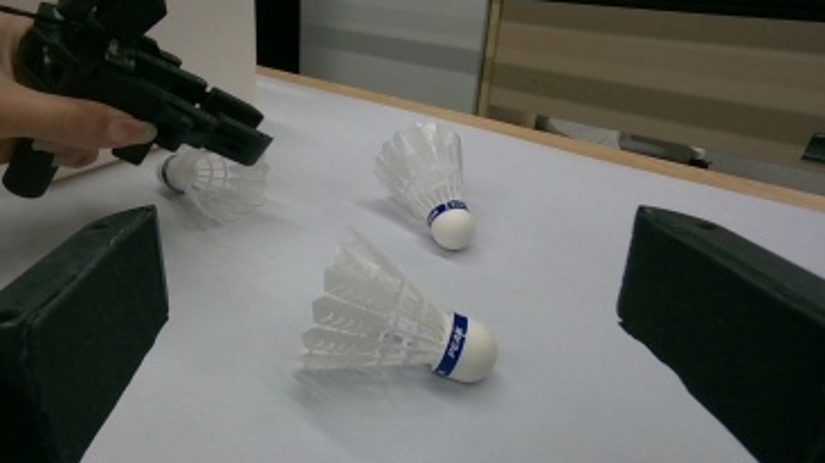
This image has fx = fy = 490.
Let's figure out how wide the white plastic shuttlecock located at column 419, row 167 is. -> 4.6cm
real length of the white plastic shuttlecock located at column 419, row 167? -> 7.0cm
